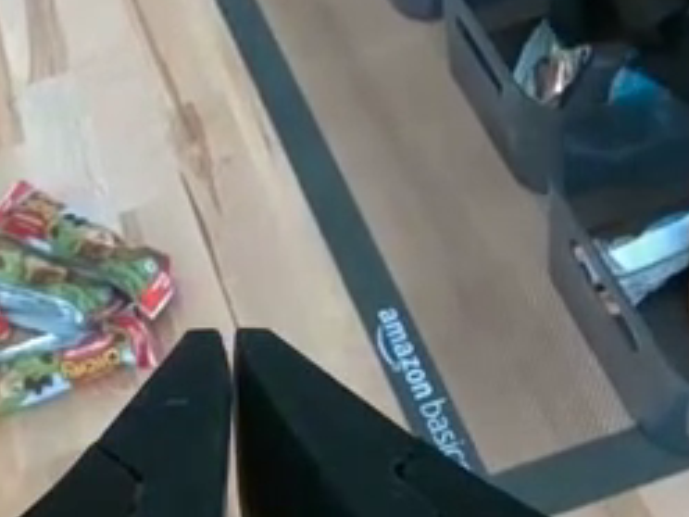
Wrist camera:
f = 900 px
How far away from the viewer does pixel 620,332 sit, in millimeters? Somewhere near 432 mm.
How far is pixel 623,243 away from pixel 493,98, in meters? 0.100 m
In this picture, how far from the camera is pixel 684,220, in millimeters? The depth is 467 mm.
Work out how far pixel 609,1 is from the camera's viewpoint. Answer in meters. 0.407 m from the camera.
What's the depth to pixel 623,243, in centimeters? Around 46.7 cm.
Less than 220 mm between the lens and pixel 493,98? no
